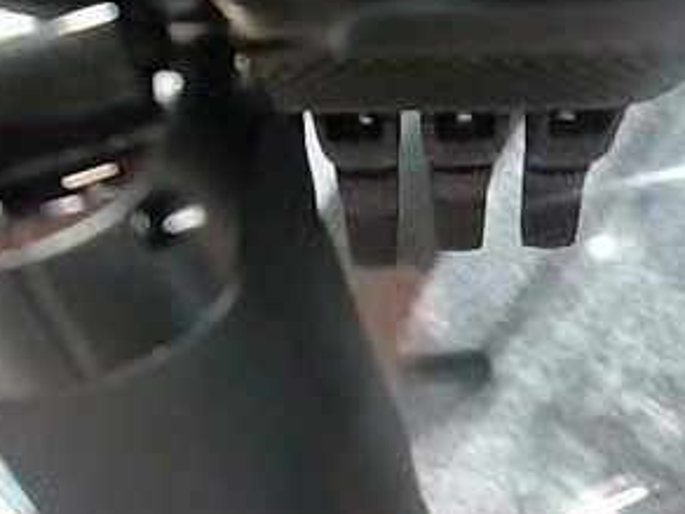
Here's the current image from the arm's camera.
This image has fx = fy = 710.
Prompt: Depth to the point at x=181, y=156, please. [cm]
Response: 5.0 cm.

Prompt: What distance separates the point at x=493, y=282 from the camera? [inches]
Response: 26.0 in.

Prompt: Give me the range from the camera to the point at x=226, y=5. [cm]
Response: 5.2 cm.

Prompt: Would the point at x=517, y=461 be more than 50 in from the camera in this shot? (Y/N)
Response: N.

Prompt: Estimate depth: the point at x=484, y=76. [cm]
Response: 6.2 cm.

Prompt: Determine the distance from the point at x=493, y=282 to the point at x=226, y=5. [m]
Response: 0.628 m.

